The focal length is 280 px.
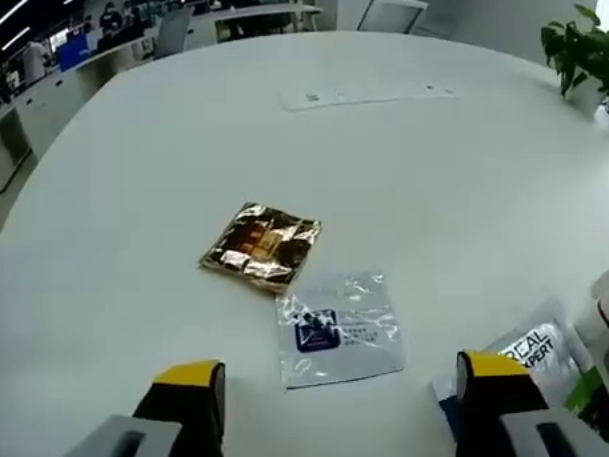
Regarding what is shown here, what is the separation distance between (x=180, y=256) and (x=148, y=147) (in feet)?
0.605

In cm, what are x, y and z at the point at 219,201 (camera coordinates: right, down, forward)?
(-6.9, -2.1, 21.8)

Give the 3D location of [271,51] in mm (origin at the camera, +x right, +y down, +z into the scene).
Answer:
(-88, -408, 557)

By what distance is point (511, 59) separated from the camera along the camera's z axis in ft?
2.519

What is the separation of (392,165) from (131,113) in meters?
0.415

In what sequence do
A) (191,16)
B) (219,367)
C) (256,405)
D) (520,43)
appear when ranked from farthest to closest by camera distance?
(520,43)
(191,16)
(256,405)
(219,367)

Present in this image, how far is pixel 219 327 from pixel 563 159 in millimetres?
451

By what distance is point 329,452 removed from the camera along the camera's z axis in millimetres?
102

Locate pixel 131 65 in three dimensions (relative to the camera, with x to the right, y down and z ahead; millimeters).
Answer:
(-1556, -1385, 1801)

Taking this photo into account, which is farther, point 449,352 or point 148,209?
point 148,209

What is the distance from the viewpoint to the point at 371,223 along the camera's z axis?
0.641ft

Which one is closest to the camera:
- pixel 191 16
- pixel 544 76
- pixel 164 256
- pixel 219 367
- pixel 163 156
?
pixel 219 367

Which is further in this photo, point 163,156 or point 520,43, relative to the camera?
point 520,43

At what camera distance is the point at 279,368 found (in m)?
0.133

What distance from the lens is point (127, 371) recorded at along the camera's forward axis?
0.129 m

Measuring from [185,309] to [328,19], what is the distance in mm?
2849

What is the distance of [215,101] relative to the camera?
0.358 metres

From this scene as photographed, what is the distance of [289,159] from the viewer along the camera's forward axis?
25.1 cm

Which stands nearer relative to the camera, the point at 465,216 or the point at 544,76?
the point at 465,216

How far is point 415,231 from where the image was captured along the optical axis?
0.620ft

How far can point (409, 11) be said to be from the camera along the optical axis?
2.840 feet

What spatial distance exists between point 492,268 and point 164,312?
0.721 feet

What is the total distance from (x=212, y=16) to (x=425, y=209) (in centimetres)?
243.3
